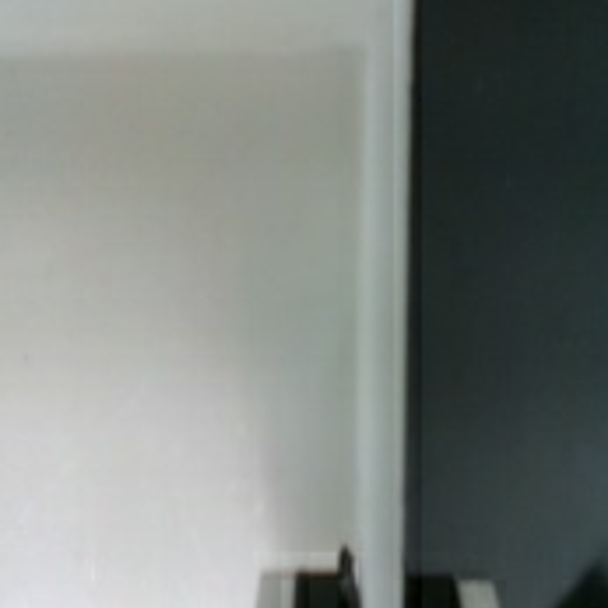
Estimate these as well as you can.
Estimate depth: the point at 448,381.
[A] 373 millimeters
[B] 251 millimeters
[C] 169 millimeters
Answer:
B
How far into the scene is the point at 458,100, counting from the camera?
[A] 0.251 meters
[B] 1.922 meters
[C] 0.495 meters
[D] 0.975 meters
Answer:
A
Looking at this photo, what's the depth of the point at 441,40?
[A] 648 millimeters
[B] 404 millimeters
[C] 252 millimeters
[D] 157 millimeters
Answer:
C
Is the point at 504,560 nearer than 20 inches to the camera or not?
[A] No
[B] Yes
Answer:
B
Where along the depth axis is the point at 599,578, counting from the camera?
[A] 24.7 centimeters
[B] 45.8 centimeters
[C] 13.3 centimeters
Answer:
A
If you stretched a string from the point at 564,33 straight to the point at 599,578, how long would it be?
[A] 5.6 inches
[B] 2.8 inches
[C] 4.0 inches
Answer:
A
